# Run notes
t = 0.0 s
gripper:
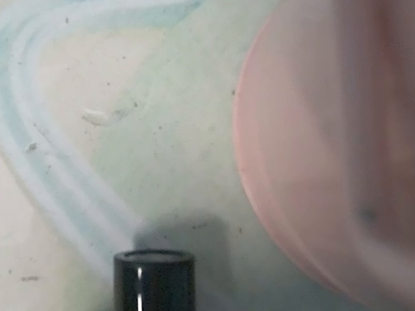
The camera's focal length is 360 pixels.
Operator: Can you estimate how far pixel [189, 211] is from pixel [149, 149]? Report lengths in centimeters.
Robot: 2.0 cm
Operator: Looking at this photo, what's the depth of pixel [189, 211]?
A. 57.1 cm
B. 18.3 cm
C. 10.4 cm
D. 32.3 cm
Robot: C. 10.4 cm
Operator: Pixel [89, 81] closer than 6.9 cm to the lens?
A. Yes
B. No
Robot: B. No
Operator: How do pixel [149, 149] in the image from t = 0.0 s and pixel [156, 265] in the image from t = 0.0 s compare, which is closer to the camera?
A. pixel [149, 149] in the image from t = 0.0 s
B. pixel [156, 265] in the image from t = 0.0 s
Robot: B. pixel [156, 265] in the image from t = 0.0 s
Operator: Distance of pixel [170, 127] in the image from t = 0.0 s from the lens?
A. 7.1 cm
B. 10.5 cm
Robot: B. 10.5 cm
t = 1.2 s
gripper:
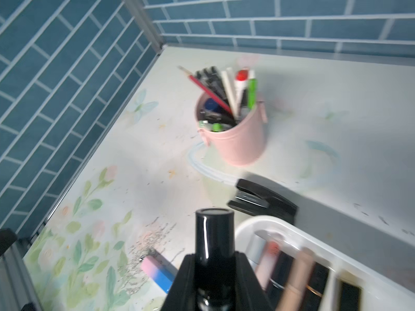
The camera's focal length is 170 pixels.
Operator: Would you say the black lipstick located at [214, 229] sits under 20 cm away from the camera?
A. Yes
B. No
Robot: A. Yes
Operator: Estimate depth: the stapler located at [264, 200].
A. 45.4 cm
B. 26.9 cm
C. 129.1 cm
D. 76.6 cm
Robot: B. 26.9 cm
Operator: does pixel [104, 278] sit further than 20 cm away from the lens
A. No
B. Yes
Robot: B. Yes
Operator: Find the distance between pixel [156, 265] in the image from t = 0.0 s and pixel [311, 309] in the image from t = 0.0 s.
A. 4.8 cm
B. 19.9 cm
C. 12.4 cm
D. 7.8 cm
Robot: A. 4.8 cm
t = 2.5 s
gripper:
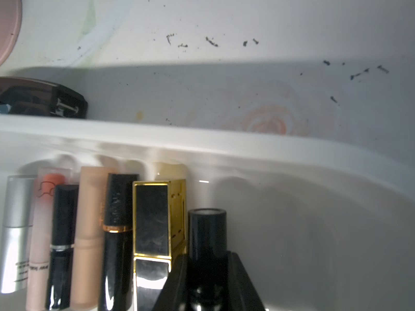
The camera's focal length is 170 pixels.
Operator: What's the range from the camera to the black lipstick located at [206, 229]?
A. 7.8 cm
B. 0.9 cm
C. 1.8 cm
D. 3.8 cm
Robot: A. 7.8 cm
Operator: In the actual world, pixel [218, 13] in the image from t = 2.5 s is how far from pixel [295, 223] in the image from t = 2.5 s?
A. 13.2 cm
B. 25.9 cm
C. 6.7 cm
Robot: A. 13.2 cm
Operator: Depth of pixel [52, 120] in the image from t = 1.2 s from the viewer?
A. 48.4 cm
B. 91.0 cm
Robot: A. 48.4 cm
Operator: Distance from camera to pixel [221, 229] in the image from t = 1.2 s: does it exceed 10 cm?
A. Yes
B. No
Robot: B. No
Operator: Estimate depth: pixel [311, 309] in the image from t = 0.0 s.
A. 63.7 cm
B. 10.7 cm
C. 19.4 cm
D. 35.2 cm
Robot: B. 10.7 cm
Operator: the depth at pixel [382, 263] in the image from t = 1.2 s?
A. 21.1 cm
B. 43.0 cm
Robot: A. 21.1 cm
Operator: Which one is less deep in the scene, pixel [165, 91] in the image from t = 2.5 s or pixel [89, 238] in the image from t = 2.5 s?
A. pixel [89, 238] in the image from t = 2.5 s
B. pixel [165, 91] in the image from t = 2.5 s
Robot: A. pixel [89, 238] in the image from t = 2.5 s
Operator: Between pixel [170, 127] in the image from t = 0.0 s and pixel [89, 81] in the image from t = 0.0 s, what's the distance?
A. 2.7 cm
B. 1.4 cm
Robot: A. 2.7 cm
